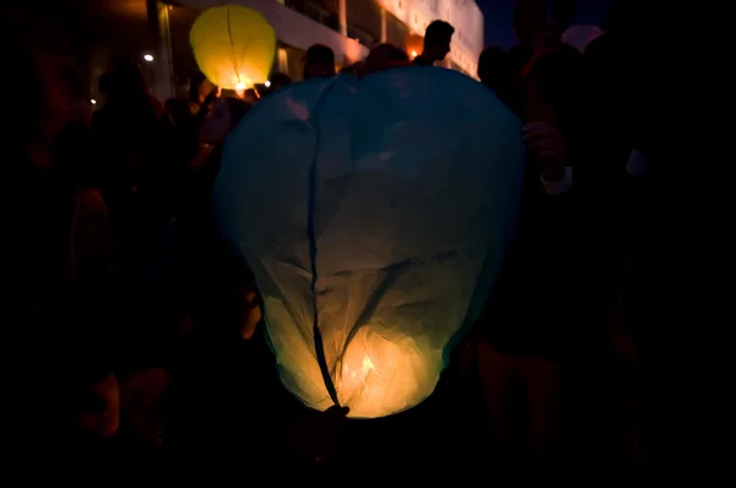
Query: The blue sky lantern near (372,226) is how far from the yellow sky lantern near (233,45)?
Result: Close to 13.0 ft.
Query: Find the true width of the yellow sky lantern near (233,45).
Result: About 2.4 ft.
Query: For a 2 ft opening, is the blue sky lantern near (372,226) narrow enough?
Result: No
Query: Camera-wise, the yellow sky lantern near (233,45) or the blue sky lantern near (372,226), which is closer?
Result: That's the blue sky lantern.
